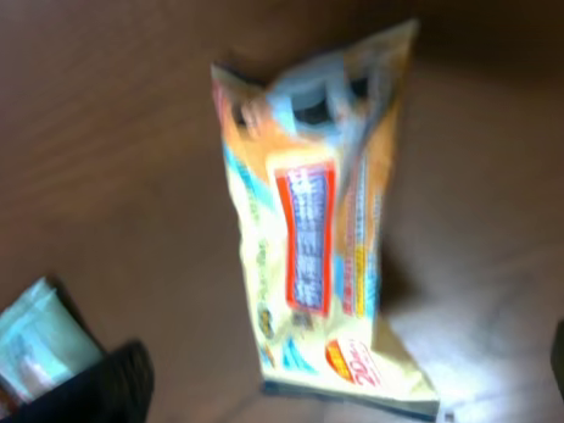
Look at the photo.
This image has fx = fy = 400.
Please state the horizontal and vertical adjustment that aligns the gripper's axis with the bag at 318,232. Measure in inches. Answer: left: 0.5 inches, then down: 1.1 inches
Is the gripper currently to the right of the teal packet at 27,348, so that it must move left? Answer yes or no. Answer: yes
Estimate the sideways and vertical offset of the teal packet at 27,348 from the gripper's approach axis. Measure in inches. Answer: left: 9.3 inches, then down: 5.5 inches
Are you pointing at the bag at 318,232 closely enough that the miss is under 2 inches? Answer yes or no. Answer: yes
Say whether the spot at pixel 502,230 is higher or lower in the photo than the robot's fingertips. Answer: higher
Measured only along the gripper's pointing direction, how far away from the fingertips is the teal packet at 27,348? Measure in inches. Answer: 6.1 inches
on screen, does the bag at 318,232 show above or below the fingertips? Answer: above
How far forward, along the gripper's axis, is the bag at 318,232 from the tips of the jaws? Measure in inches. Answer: 5.0 inches
